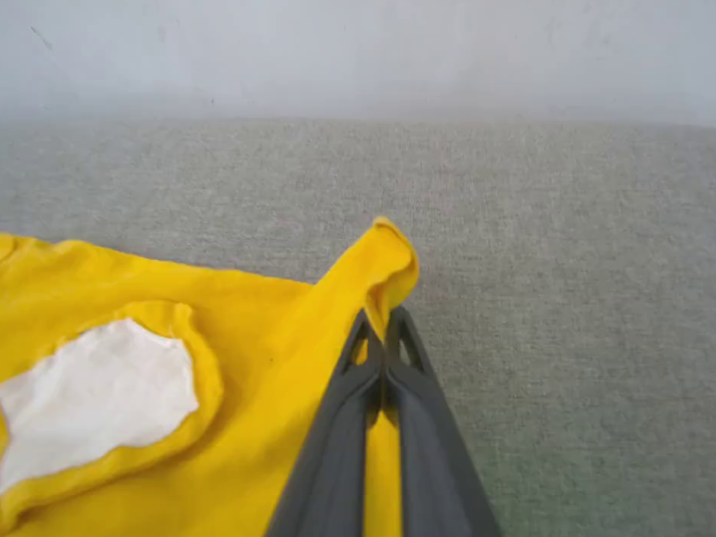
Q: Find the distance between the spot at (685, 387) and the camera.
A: approx. 14.1 centimeters
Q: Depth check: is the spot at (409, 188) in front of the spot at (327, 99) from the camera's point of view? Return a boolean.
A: true
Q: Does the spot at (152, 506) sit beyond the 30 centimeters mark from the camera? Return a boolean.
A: false
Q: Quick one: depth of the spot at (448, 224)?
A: approx. 19.7 centimeters
